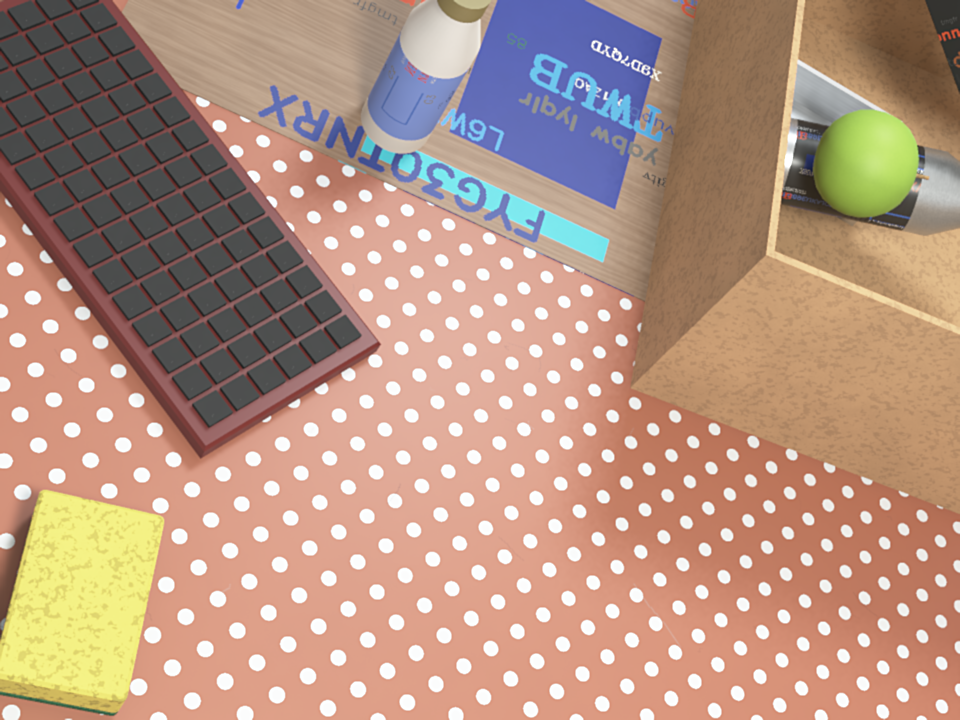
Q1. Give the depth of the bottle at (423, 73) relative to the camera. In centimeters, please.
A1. 91.5 cm, roughly.

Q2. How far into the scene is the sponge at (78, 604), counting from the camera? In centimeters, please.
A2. It's 75.3 cm away.

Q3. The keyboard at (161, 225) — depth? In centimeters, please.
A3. Somewhere near 88.1 cm.

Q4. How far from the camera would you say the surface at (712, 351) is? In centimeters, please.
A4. Around 91.5 cm.

